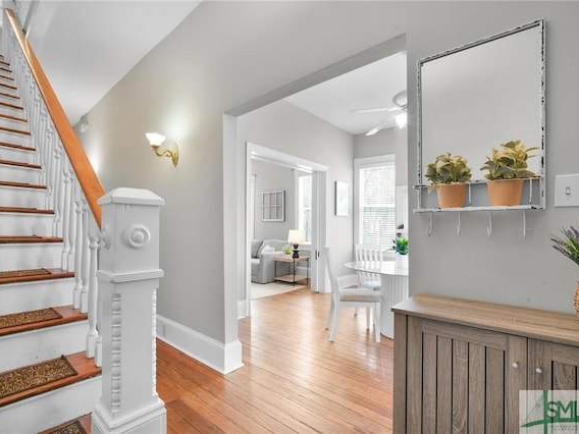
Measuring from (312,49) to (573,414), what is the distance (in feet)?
7.02

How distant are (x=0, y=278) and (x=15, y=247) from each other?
31 cm

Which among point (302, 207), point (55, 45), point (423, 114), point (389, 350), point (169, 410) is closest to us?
point (423, 114)

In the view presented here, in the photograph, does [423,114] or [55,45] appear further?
[55,45]

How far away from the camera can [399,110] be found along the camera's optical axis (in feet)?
11.5

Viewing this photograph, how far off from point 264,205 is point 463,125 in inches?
264

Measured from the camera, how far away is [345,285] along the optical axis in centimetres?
583

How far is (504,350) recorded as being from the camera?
1.03 m

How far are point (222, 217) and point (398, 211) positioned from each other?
3.51 meters

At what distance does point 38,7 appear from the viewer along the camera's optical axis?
126 inches

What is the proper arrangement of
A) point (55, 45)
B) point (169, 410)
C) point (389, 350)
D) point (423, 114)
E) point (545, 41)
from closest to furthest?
point (545, 41)
point (423, 114)
point (169, 410)
point (389, 350)
point (55, 45)

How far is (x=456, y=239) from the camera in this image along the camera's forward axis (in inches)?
56.4

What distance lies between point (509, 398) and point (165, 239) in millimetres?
3275

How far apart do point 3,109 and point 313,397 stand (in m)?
3.73

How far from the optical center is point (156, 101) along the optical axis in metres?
3.59

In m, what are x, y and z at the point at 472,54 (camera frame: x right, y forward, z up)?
(0.82, 1.38, 0.73)

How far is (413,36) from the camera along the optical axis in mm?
1577

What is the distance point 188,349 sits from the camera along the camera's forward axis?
119 inches

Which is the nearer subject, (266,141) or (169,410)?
(169,410)

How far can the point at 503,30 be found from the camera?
1.30m

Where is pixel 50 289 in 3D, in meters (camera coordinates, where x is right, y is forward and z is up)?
(-1.35, 1.80, -0.41)

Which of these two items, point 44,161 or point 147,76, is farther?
point 147,76

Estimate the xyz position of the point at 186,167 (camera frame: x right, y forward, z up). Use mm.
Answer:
(-1026, 3136, 492)
